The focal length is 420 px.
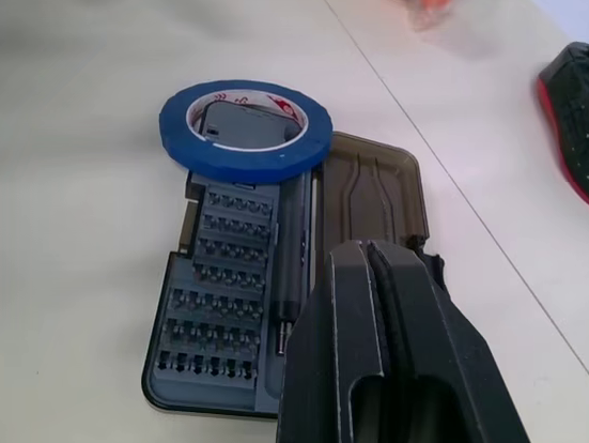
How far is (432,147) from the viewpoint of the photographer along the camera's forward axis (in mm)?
392

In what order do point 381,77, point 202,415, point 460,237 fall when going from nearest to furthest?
point 202,415, point 460,237, point 381,77

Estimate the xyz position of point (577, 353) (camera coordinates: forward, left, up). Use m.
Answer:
(0.308, -0.216, -0.101)

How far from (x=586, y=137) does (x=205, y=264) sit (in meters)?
0.379

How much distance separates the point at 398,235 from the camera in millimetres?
295

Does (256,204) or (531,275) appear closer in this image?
(256,204)

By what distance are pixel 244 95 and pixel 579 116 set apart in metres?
0.332

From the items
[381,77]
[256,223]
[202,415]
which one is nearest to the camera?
[202,415]

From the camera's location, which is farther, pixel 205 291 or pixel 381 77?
pixel 381 77

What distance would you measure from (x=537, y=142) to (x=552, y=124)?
2.09 inches

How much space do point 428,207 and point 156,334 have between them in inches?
9.20

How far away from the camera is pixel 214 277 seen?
232 millimetres

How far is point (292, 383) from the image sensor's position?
60 mm

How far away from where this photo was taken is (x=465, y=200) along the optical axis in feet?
1.195

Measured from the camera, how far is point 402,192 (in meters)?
0.321

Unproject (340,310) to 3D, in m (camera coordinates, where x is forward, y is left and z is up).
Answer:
(0.065, -0.007, -0.014)

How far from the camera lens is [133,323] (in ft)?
0.716

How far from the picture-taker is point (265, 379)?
209 millimetres

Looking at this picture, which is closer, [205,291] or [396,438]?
[396,438]

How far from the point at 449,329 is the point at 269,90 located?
0.276m

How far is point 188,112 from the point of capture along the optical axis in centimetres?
27.5

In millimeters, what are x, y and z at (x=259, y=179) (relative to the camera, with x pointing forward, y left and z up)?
(263, 22, 26)

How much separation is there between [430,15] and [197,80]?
1.135ft
